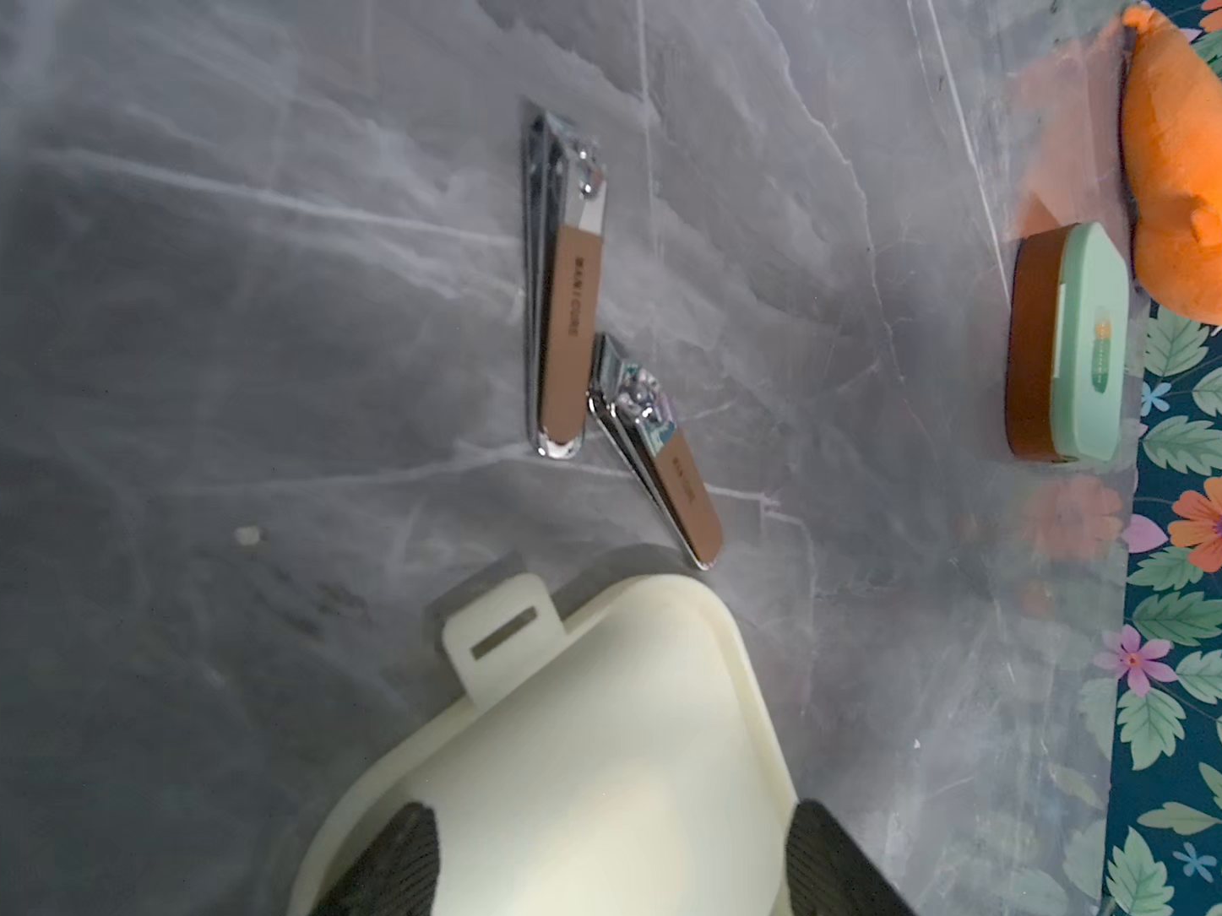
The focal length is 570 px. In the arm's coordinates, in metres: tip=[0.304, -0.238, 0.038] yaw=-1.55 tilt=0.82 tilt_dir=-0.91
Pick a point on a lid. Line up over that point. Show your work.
Lid: pixel (1091, 318)
Spot straight below the gripper: (539, 773)
Error right in the picture ≈ 0.301 m
Error up in the picture ≈ 0.135 m
Picture right, in the arm's axes = (cos(yaw), sin(yaw)) = (cos(-1.55), sin(-1.55)) = (0.021, -1.000)
Picture up, in the arm's axes = (-sin(yaw), cos(yaw)) = (1.000, 0.021)
Move = error right * picture right + error up * picture up = 0.301 * (0.021, -1.000) + 0.135 * (1.000, 0.021) = (0.141, -0.298) m
Goal = tip + move = (0.304, -0.238) + (0.141, -0.298) = (0.445, -0.536) m
Distance to move = sqrt(0.141^2 + (-0.298)^2) = 0.330 m
Lined up before the move (within 0.02 m)? 0.330 >= 0.02, so no
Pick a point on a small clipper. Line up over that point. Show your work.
Small clipper: pixel (629, 403)
Spot straight below the gripper: (539, 773)
Error right in the picture ≈ 0.019 m
Error up in the picture ≈ 0.071 m
Picture right, in the arm's axes = (cos(yaw), sin(yaw)) = (cos(-1.55), sin(-1.55)) = (0.021, -1.000)
Picture up, in the arm's axes = (-sin(yaw), cos(yaw)) = (1.000, 0.021)
Move = error right * picture right + error up * picture up = 0.019 * (0.021, -1.000) + 0.071 * (1.000, 0.021) = (0.071, -0.018) m
Goal = tip + move = (0.304, -0.238) + (0.071, -0.018) = (0.375, -0.256) m
Distance to move = sqrt(0.071^2 + (-0.018)^2) = 0.073 m
Lined up before the move (within 0.02 m)? 0.073 >= 0.02, so no
